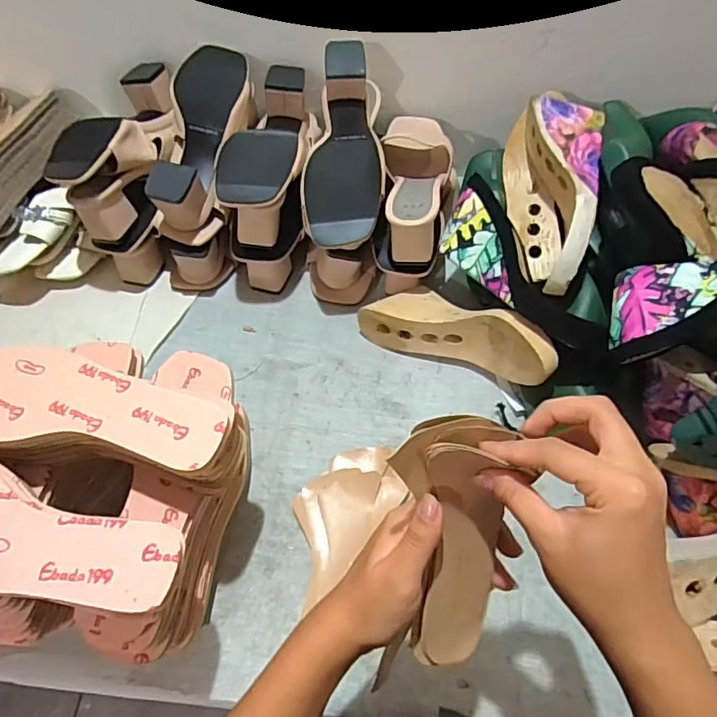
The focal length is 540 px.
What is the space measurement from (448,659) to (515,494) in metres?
0.13

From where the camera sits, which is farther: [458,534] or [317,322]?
[317,322]

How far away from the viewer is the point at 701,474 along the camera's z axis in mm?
482

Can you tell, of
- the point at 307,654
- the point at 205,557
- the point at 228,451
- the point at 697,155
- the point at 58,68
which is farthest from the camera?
the point at 58,68

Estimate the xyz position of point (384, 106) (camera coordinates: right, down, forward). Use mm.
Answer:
(36, -340, 729)

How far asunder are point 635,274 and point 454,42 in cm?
39.5

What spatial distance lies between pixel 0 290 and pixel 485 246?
648mm

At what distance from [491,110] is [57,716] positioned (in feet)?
4.63

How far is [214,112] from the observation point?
2.116 ft

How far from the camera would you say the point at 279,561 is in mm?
537

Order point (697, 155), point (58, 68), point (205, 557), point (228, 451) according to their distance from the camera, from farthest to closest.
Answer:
point (58, 68) → point (697, 155) → point (205, 557) → point (228, 451)

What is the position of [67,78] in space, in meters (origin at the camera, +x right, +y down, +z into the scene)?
(-0.403, -0.388, 0.749)

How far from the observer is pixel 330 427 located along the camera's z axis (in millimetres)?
612

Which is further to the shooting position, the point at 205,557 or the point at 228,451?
the point at 205,557

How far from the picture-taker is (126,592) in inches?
13.87

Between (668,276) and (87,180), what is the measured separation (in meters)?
0.60

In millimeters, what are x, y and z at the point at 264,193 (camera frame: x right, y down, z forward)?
(-103, -181, 592)

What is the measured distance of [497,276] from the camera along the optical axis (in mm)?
580

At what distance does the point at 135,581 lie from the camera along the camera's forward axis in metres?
0.36

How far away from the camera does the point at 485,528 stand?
329mm

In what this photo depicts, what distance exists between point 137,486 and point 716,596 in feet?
1.62

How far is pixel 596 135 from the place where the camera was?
589 millimetres

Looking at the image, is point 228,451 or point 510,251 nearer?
point 228,451
